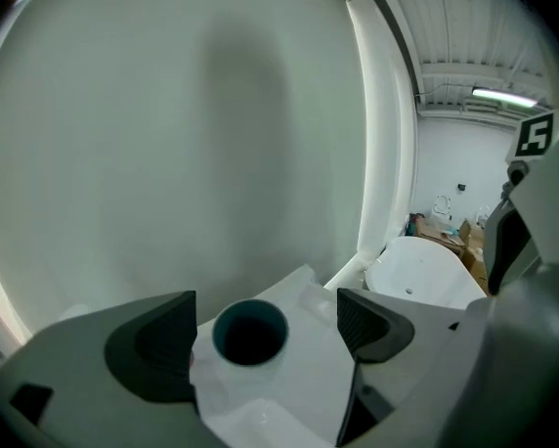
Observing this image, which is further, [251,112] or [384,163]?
[384,163]

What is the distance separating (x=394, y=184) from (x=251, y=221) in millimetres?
841

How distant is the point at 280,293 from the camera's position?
0.269m

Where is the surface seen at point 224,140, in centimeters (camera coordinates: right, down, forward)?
(-11.3, -17.2, 26.7)

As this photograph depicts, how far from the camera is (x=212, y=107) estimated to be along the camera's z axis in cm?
23.0

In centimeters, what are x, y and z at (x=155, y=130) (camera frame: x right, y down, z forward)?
(-21.3, -16.1, 18.1)

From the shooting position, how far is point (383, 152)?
2.290 ft

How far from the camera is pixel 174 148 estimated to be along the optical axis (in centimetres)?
21.1

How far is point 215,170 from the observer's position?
0.897 ft

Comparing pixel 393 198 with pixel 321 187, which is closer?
pixel 321 187

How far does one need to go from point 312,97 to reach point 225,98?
310 mm

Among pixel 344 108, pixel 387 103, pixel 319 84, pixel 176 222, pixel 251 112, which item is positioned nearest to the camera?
pixel 176 222

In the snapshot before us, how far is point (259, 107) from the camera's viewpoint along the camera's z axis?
0.293m

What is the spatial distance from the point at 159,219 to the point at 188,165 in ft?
0.372

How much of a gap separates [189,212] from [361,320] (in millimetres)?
303

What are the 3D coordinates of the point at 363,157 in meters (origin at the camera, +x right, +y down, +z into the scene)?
(0.477, -0.372, 0.735)

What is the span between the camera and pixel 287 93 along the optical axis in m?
0.330

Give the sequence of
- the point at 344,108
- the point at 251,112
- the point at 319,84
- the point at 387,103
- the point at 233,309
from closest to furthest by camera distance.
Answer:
the point at 233,309 → the point at 251,112 → the point at 319,84 → the point at 344,108 → the point at 387,103

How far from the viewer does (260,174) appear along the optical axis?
1.134 feet

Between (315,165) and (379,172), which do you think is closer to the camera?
(315,165)

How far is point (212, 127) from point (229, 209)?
0.578 feet

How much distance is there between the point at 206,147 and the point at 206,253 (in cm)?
22.4

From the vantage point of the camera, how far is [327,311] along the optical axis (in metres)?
0.270
